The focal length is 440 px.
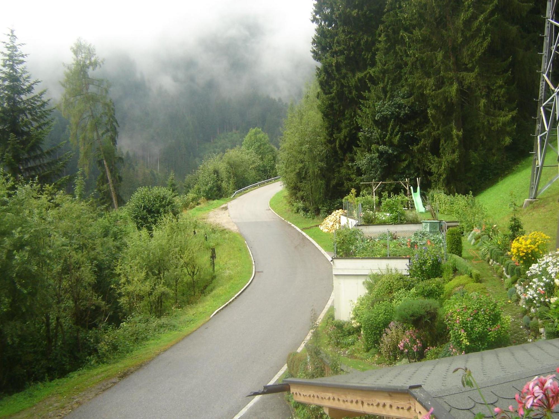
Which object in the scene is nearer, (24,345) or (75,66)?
(24,345)

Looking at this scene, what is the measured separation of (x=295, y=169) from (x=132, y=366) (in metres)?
21.7

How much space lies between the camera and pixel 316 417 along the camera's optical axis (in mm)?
8875

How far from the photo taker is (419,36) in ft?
84.6

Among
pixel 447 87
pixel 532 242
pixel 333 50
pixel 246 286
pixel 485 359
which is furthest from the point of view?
pixel 333 50

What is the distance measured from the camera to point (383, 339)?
429 inches

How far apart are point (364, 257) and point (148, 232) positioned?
50.0ft

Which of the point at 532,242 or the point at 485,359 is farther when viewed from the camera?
the point at 532,242

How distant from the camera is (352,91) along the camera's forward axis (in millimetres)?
31875

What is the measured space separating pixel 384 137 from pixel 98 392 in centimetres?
2275

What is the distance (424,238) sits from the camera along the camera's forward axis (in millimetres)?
15156

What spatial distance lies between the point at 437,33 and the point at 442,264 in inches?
687

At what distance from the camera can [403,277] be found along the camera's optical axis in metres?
13.3

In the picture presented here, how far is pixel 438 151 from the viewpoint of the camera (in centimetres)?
2708

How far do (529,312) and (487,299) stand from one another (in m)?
1.16

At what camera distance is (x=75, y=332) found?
1638 centimetres

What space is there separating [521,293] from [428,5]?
20703 millimetres

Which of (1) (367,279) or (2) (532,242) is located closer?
(2) (532,242)

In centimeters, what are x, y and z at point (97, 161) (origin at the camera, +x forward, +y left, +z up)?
(3591, 1475, 392)

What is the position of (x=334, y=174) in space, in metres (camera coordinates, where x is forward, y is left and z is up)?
(32.31, -4.02, 2.57)

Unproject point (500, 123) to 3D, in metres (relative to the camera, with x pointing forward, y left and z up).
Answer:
(23.48, -11.67, 4.58)

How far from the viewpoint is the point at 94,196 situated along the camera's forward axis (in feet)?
141

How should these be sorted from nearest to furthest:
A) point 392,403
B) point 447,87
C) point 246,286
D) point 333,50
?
point 392,403 → point 246,286 → point 447,87 → point 333,50
